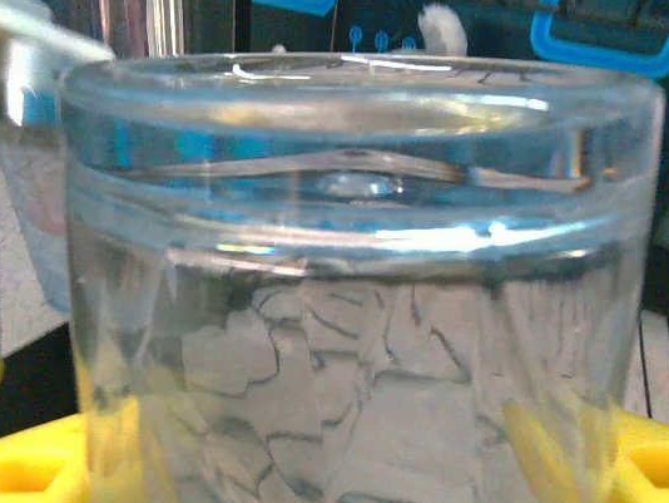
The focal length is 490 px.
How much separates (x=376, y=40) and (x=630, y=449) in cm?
57.2

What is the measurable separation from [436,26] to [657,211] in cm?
27.1

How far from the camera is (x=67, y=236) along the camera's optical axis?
10.31 inches

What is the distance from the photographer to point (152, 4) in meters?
0.720

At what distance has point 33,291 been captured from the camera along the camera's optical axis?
0.310 metres

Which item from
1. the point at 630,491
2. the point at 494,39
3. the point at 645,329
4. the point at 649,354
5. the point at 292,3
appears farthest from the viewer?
the point at 292,3

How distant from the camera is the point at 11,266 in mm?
329

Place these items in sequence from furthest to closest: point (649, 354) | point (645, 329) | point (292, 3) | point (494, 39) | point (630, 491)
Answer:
point (292, 3)
point (494, 39)
point (645, 329)
point (649, 354)
point (630, 491)

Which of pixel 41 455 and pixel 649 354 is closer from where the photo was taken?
pixel 41 455

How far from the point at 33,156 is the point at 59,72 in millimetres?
92

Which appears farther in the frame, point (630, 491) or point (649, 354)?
point (649, 354)

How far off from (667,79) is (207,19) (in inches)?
23.47

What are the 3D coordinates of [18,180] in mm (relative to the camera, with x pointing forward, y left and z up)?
(244, 159, 36)

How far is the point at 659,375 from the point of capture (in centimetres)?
28.6

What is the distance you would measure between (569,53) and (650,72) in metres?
0.072

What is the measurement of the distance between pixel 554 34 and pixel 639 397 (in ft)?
1.137

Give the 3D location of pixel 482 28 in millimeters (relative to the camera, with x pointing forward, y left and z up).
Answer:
(496, -152, 229)

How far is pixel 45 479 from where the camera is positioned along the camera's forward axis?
0.217ft

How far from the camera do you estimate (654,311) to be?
1.112ft

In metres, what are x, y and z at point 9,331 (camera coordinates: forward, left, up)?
(0.278, 0.185, -0.046)

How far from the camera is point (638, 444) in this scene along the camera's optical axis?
70mm

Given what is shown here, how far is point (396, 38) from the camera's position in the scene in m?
0.555

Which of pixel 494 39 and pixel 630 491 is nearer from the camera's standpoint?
pixel 630 491
